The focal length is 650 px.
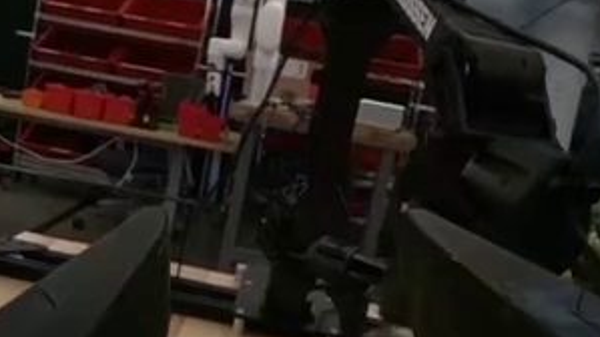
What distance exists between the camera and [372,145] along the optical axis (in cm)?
284.5

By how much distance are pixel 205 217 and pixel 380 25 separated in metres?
2.821

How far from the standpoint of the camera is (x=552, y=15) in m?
4.974

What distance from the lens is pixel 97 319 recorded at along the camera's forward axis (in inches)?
2.59

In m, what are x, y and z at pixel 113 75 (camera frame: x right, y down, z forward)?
(-1.143, -0.570, 3.866)

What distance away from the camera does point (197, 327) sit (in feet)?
2.438

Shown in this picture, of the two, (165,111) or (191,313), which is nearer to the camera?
(191,313)

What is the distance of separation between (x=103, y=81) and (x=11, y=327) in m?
3.997

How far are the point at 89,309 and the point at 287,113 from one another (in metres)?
2.625

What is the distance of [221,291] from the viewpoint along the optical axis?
83.3cm

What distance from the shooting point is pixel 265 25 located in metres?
2.640

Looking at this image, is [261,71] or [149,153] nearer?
[261,71]

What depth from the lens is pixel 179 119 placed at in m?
3.017

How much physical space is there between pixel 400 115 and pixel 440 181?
2559 millimetres

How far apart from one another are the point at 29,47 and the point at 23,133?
0.810 meters

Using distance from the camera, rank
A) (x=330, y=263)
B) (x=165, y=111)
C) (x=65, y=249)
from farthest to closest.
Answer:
(x=165, y=111) → (x=65, y=249) → (x=330, y=263)

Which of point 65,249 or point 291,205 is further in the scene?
point 65,249

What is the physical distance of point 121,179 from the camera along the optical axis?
11.407ft

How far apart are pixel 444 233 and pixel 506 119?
0.384m

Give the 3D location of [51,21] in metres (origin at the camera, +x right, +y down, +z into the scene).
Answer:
(-1.546, -0.914, 3.865)

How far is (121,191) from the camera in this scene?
138.72 inches

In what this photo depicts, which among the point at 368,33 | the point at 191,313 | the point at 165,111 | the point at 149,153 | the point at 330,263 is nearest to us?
the point at 330,263

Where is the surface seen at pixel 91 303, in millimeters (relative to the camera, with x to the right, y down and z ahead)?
(-23, 15, 69)
